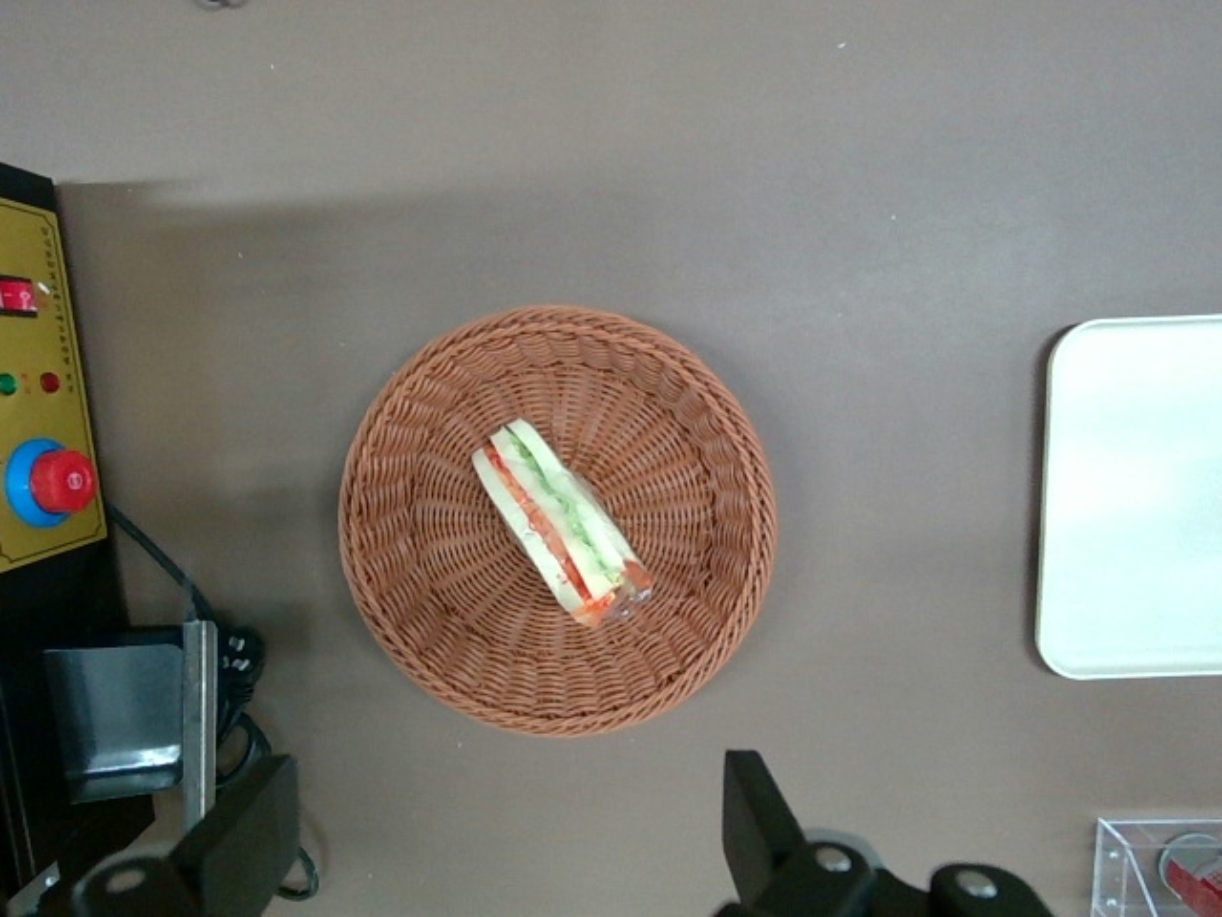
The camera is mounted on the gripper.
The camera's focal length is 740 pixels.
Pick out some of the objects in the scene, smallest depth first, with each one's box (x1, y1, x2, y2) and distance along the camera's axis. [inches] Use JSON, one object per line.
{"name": "wrapped sandwich", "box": [472, 420, 653, 627], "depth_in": 17.3}
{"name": "red cylindrical object", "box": [31, 449, 97, 514], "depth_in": 18.5}
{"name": "yellow control box", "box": [0, 197, 107, 573], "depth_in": 18.8}
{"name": "brown wicker basket", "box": [340, 306, 777, 736], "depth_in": 21.2}
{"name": "white tray", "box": [1037, 317, 1222, 678], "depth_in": 21.4}
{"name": "clear plastic box", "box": [1092, 820, 1222, 917], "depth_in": 22.8}

